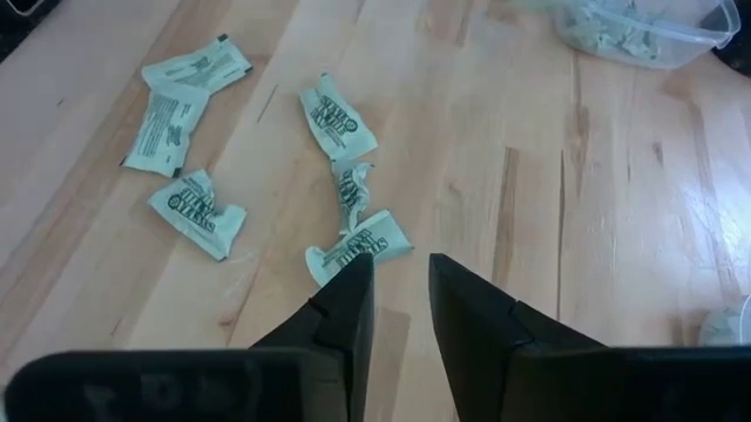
Q: To bring the packet at pixel (181, 203) into the middle of the view after focusing on the small wrapper at pixel (345, 138), should I tell the operator to pan left or right?
Options: left | right
A: left
Q: Once the image is turned upside down by a half-turn rotation, is the packet at pixel (181, 203) on the right or left of the small wrapper at pixel (345, 138)?
Options: left | right
A: right
Q: If a waterline drawn on the image rose steadily from its bottom edge, which of the small wrapper at pixel (345, 138) or the packet at pixel (181, 203) would it reach first?
Options: the small wrapper | the packet
A: the packet
